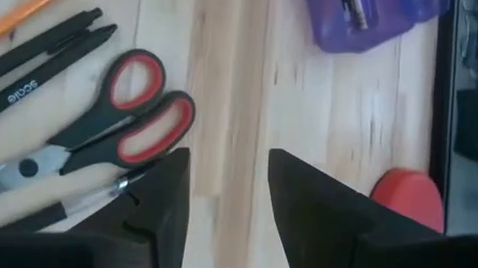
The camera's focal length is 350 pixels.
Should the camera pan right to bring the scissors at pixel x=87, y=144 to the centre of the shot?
no
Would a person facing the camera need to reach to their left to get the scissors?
no
